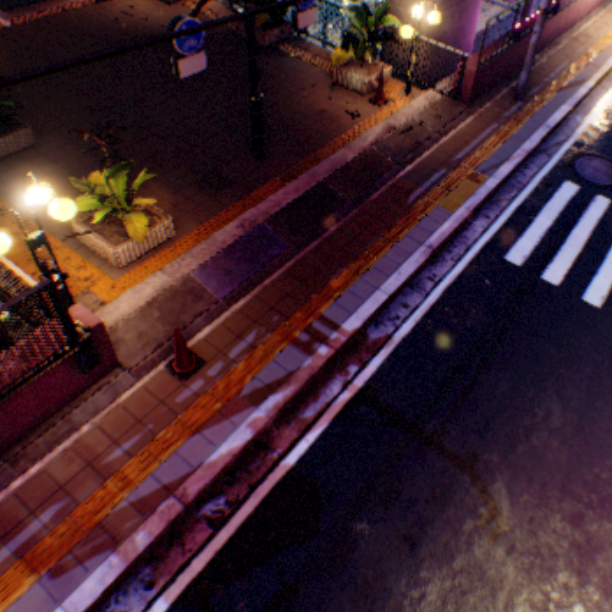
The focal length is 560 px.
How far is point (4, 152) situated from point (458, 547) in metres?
10.0

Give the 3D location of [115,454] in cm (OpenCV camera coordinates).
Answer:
(-222, 173, 771)

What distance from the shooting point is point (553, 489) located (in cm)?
734

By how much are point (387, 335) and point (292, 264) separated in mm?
2032

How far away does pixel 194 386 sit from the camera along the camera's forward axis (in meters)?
8.27

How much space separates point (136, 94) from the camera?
1275 cm

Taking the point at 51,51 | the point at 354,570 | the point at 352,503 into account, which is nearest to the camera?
the point at 354,570

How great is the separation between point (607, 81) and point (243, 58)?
10268mm

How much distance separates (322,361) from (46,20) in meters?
12.5

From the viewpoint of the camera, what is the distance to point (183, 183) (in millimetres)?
10758

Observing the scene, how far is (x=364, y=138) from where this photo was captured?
11663 mm

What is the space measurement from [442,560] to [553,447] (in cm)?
220

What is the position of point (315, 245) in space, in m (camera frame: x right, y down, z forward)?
(0.22, -1.11, 9.96)

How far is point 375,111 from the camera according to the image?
12460 mm

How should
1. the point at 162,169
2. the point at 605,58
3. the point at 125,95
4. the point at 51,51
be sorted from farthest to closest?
1. the point at 605,58
2. the point at 51,51
3. the point at 125,95
4. the point at 162,169

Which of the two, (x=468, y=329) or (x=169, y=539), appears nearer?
(x=169, y=539)

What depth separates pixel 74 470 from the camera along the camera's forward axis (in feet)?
25.0

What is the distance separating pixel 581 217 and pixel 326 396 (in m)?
6.59

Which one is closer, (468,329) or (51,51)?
(468,329)

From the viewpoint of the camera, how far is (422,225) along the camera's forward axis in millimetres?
10258

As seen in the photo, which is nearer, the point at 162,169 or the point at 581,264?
the point at 581,264

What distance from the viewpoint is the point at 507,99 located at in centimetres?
1327

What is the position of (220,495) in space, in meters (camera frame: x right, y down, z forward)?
(-0.94, 2.23, 7.53)
